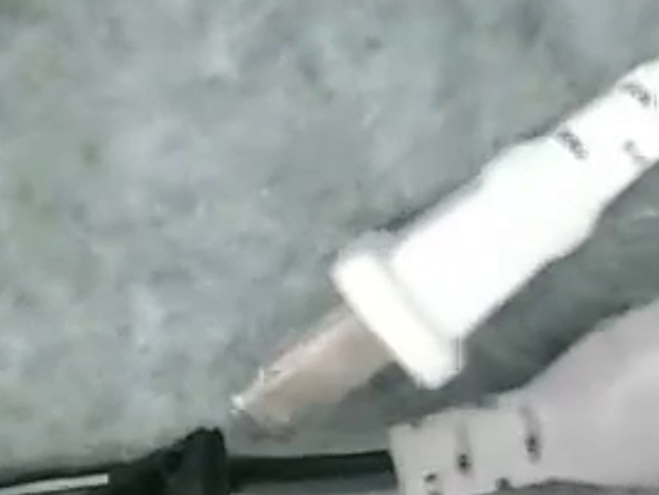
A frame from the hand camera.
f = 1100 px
I want to know how far the plug at <655, 388> is from the camera. Answer: 4.3 inches
Find the depth of the spot at pixel <626, 13>. Answer: 4.0 inches
Tell me the distance between the camera and the spot at pixel <435, 423>. Answer: 4.4 inches
